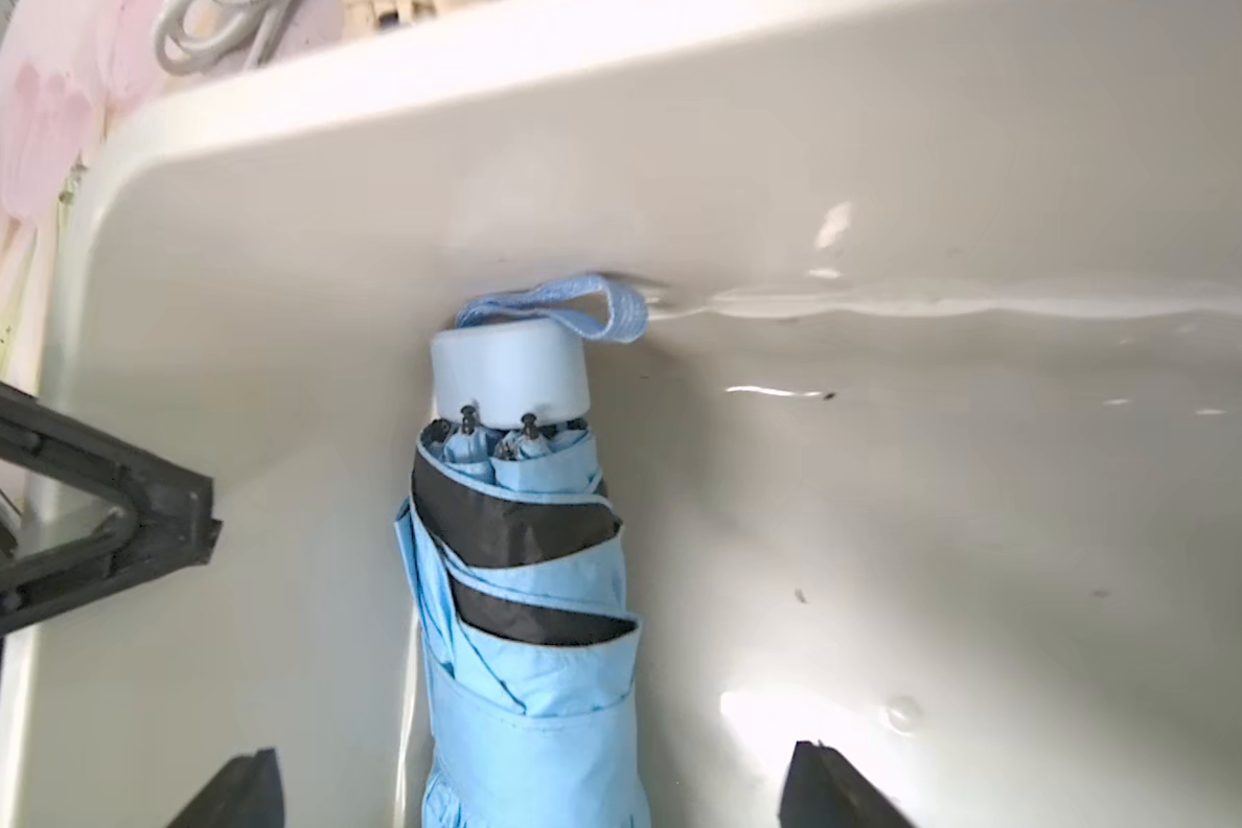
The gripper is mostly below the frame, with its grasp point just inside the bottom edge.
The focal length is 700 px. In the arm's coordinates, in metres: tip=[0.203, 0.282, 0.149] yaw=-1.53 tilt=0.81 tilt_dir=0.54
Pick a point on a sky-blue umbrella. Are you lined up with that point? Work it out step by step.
Sky-blue umbrella: at (530, 700)
Spot straight below the gripper: (728, 670)
Error right in the picture ≈ -0.032 m
Error up in the picture ≈ -0.001 m
Picture right, in the arm's axes = (cos(yaw), sin(yaw)) = (cos(-1.53), sin(-1.53)) = (0.041, -0.999)
Picture up, in the arm's axes = (-sin(yaw), cos(yaw)) = (0.999, 0.041)
Move = error right × picture right + error up × picture up = -0.032 × (0.041, -0.999) + (-0.001) × (0.999, 0.041) = (-0.002, 0.032) m
Target = tip + move = (0.203, 0.282) + (-0.002, 0.032) = (0.201, 0.314) m
Length of the move = √((-0.002)² + 0.032²) = 0.032 m
Lined up (within 0.02 m)? 0.032 ≥ 0.02, so no
